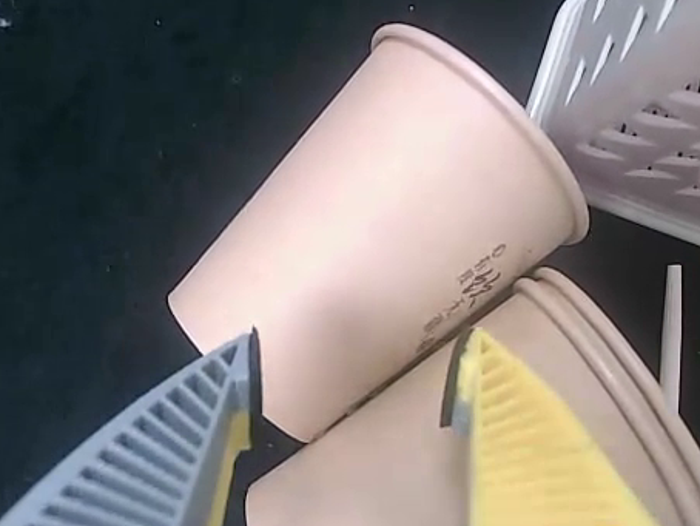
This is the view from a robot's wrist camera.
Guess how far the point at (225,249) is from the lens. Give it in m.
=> 0.174 meters
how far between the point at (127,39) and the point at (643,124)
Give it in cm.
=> 15.3 centimeters
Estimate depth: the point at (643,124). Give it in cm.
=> 17.2 centimeters
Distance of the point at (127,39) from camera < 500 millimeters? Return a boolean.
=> true
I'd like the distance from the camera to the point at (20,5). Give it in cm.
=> 21.6 centimeters
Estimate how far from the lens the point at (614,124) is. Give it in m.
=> 0.179 meters
